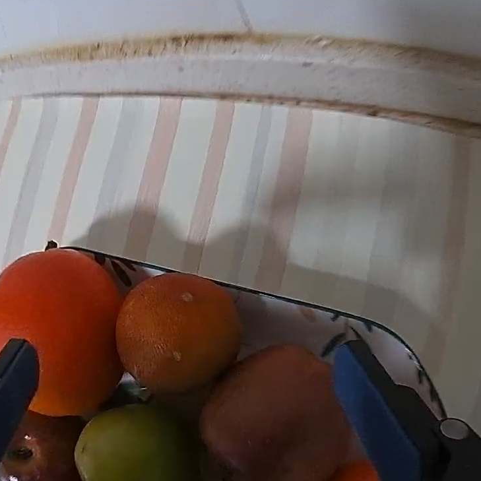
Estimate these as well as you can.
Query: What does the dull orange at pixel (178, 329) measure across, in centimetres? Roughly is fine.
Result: 5 centimetres
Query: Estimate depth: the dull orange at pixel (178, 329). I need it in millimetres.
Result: 156 millimetres
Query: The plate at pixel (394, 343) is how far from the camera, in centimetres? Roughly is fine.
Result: 16 centimetres
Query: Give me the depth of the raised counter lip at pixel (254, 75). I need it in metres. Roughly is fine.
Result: 0.21 metres
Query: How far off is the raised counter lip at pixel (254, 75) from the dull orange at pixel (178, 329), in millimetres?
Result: 137 millimetres
